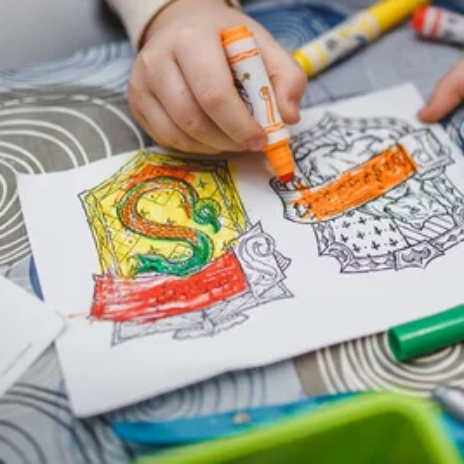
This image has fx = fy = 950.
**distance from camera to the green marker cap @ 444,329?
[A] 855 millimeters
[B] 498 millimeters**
B

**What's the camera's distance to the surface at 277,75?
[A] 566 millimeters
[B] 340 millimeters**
A

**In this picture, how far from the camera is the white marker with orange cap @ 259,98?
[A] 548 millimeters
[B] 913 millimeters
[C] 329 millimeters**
A

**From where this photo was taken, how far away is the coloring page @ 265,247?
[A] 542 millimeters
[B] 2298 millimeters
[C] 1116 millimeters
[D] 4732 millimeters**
A

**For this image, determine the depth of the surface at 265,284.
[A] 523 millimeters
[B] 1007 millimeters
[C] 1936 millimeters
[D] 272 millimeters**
A

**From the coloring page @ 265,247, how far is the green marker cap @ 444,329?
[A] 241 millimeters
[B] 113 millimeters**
B

